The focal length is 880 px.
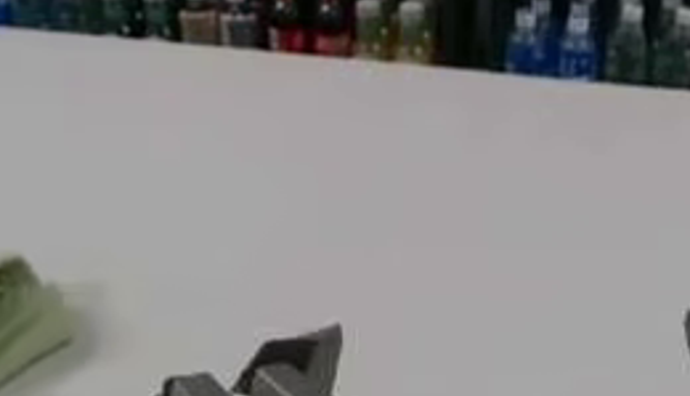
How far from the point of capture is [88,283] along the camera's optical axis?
0.46m

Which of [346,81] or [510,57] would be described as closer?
[346,81]

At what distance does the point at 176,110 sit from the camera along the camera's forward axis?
2.023ft

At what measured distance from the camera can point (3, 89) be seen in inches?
25.78

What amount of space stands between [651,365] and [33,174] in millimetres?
371

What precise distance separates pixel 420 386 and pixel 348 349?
1.64 inches

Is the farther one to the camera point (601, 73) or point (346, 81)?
point (601, 73)

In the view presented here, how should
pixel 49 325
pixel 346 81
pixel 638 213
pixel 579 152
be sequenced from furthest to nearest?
pixel 346 81
pixel 579 152
pixel 638 213
pixel 49 325

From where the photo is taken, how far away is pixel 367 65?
2.185ft

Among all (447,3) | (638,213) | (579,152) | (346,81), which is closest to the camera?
(638,213)

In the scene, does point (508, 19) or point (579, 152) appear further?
point (508, 19)

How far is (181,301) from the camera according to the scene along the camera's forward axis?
1.463 feet

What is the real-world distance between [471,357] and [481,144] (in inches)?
7.67

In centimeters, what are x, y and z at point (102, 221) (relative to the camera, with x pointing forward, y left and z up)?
(50.9, 12.9, -1.2)

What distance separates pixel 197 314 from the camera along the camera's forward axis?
43.7 cm

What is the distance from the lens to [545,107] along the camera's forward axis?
1.958 feet

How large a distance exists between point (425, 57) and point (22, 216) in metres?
0.98

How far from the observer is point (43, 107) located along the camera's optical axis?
62.8 centimetres

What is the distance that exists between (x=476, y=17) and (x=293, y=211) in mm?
855

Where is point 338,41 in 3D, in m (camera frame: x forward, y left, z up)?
(1.441, 0.007, 0.255)

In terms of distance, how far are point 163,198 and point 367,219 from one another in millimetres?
119

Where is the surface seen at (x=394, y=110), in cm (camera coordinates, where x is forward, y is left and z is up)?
(60.3, -3.5, 6.0)

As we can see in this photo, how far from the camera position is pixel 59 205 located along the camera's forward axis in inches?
20.64
